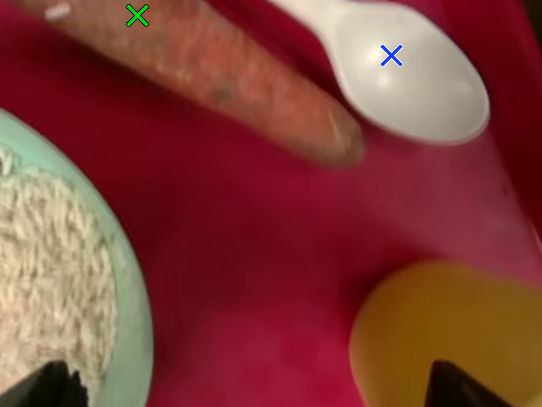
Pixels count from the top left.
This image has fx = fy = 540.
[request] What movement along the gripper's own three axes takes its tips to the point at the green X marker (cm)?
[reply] left by 2.7 centimeters, up by 5.5 centimeters, forward by 6.2 centimeters
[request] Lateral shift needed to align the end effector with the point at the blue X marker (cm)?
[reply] right by 4.0 centimeters
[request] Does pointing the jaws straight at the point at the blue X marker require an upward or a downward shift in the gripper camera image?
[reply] up
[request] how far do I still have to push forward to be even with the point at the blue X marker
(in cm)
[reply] 8.6 centimeters
